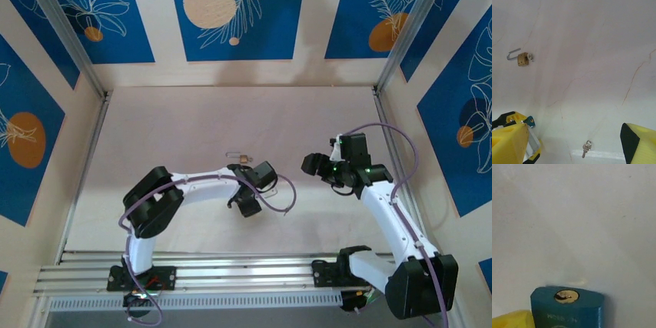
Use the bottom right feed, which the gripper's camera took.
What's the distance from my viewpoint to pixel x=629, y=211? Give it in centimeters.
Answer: roughly 8.5 cm
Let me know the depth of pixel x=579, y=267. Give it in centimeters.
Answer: roughly 9.8 cm
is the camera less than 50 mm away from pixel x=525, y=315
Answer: no
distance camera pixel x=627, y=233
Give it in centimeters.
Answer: roughly 8.8 cm
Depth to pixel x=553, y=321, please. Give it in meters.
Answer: roughly 0.097 m
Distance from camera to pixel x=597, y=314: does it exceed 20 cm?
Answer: no
